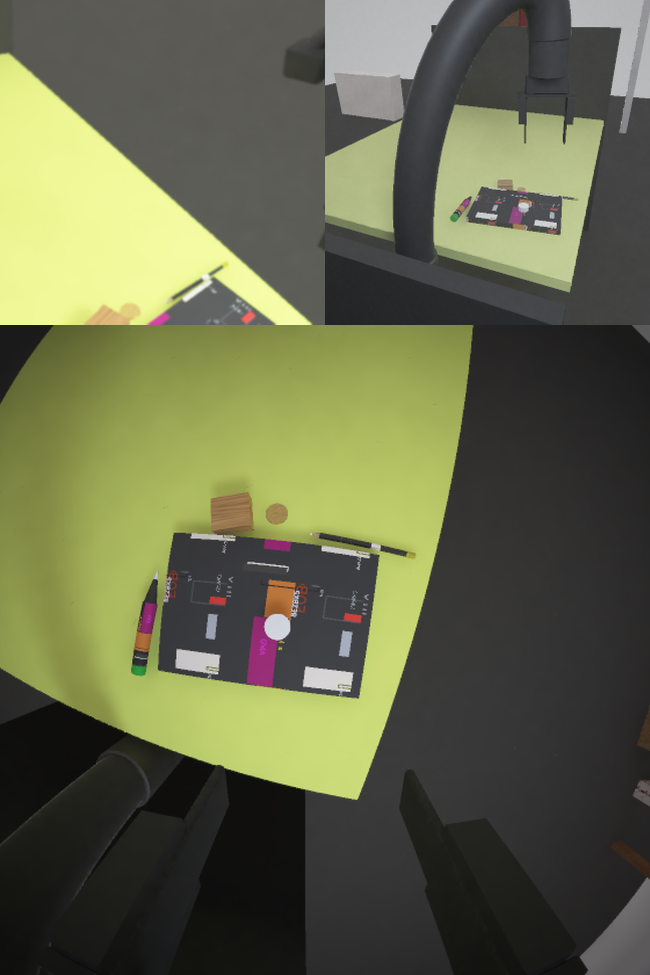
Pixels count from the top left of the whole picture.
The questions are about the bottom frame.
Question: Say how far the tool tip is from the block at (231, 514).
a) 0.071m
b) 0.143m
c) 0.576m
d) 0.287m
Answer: d)

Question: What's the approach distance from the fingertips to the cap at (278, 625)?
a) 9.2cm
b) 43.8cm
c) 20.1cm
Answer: c)

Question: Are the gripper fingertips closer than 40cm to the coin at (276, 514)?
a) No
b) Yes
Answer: b)

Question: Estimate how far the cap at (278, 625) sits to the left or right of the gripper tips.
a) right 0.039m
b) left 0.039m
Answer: b)

